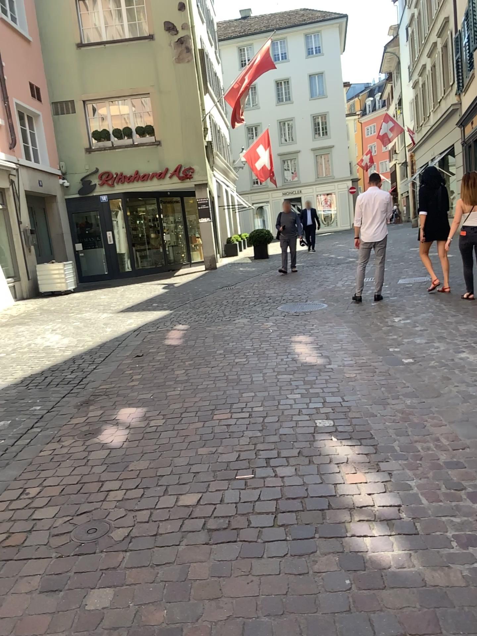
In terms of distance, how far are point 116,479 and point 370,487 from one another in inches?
51.6

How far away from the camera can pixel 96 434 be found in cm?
351

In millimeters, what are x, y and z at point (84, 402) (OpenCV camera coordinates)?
(-1229, 685, 4223)

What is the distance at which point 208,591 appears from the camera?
188 centimetres

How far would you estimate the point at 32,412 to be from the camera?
4.12 m

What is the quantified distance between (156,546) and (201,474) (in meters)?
0.63

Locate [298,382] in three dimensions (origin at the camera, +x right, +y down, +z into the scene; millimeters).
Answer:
(461, 522, 4180)

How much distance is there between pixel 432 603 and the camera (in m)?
1.73

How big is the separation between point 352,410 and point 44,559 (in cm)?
207

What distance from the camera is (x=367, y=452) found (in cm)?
286

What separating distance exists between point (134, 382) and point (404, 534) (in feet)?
9.73

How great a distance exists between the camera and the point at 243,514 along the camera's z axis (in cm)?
235

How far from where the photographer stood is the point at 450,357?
4531 millimetres

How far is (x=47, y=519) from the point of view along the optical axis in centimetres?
251

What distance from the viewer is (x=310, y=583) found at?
1.87 m

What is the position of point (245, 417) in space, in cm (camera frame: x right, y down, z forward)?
(4, 67, 354)

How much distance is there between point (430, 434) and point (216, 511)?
1.38 m
